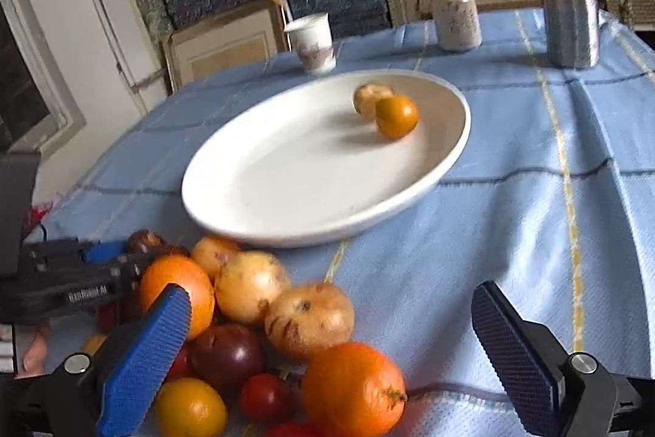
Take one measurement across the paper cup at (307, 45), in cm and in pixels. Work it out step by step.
Physical size ≈ 6.3 cm
Opposite edges: (291, 48), (331, 41)
Size in the image = √((331 - 291)² + (48 - 41)²) = 41 px
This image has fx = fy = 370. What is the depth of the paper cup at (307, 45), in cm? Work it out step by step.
Distance = focal length · physical size / size in the image = 370 · 6.3 / 41 = 56.9 cm
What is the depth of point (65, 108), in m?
1.224
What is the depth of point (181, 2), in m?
1.531
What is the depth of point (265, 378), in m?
0.158
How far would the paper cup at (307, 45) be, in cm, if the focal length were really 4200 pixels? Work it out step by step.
Distance = focal length · physical size / size in the image = 4200 · 6.3 / 41 = 645.4 cm
